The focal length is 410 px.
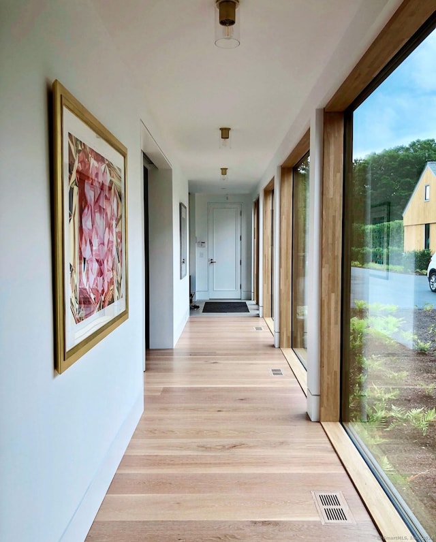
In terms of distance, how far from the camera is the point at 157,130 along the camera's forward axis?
3.78m

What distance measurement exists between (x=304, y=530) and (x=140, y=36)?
2.54 metres

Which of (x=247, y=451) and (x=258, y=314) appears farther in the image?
(x=258, y=314)

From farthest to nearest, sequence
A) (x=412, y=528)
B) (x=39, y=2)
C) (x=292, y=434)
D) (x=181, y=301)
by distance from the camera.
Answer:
1. (x=181, y=301)
2. (x=292, y=434)
3. (x=412, y=528)
4. (x=39, y=2)

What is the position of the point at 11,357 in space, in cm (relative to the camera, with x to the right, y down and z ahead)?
(-57, 24, 115)

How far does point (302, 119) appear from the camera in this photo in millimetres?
3354

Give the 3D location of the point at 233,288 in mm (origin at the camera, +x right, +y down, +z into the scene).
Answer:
(366, 415, 9875)

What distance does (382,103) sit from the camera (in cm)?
214

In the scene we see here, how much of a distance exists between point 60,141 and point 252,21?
1.24m

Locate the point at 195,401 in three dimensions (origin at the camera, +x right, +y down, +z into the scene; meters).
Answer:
(-0.18, 1.05, 3.34)

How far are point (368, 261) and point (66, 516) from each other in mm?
1895

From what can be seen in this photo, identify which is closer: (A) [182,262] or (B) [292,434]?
(B) [292,434]

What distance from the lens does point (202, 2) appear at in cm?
189

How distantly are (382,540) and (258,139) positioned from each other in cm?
382

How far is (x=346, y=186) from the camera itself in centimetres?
277

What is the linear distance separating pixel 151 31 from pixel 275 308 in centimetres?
352

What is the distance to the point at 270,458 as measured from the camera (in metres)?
2.42

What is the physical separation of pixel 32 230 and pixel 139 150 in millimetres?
1876

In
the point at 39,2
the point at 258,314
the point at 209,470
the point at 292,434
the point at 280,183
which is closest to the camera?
the point at 39,2

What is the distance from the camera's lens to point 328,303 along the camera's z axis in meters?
2.85

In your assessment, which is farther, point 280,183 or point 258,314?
point 258,314

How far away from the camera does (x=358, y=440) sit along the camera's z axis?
251cm

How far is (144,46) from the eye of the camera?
2.33m
